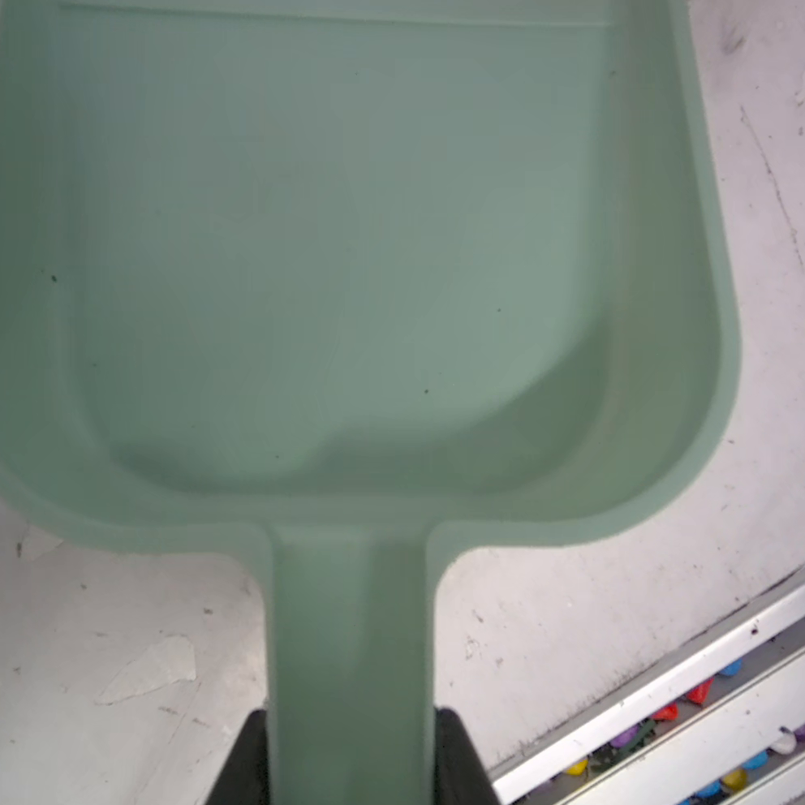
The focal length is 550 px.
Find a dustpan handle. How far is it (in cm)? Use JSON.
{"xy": [382, 742], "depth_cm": 8.1}
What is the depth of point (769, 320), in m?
0.147
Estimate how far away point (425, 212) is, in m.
0.129
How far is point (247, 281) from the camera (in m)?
0.128
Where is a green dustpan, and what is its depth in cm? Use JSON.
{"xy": [339, 320], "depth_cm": 12.7}
